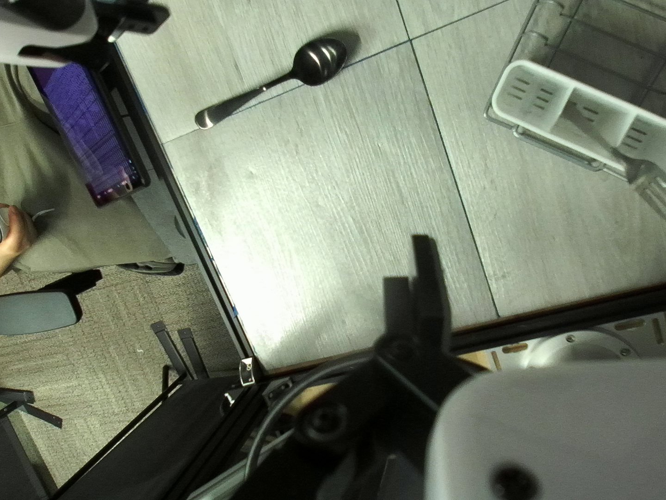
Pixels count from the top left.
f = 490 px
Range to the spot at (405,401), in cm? approx. 10.3 centimeters
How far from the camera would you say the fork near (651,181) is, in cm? approx. 34.0 centimeters
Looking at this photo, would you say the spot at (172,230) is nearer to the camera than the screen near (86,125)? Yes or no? no
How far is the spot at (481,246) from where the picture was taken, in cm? approx. 52.1 centimeters
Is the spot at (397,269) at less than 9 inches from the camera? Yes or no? no
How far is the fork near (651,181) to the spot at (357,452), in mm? approx. 338 millimeters
